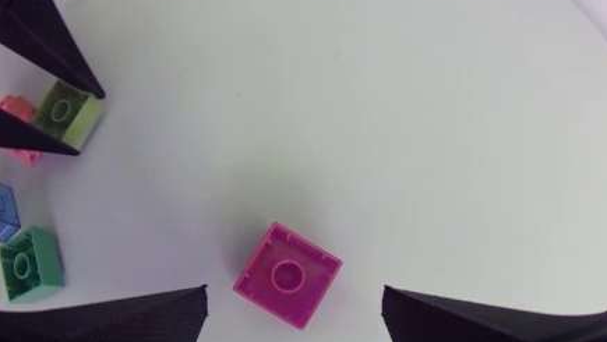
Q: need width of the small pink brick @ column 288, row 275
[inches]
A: 1.2 in
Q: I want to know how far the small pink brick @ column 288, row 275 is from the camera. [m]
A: 0.123 m
